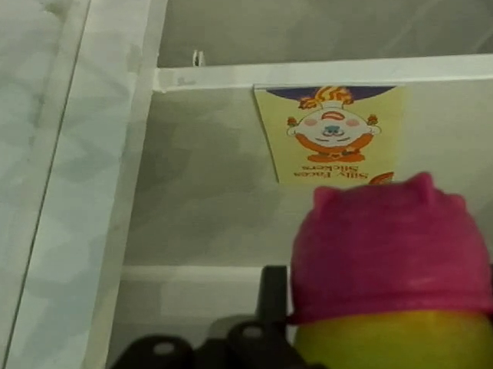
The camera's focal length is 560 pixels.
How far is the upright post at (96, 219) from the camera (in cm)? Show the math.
True size ~ 5.1 cm
Opposite edges: (42, 207), (128, 226)
Size in pixels = sqrt((128 - 42)**2 + (226 - 207)**2) = 88 px
Depth = focal length * true size / size in pixels = 560 * 5.1 / 88 = 32.5 cm
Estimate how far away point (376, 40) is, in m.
0.715
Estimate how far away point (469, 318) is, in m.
0.136
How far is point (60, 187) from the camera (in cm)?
33.8
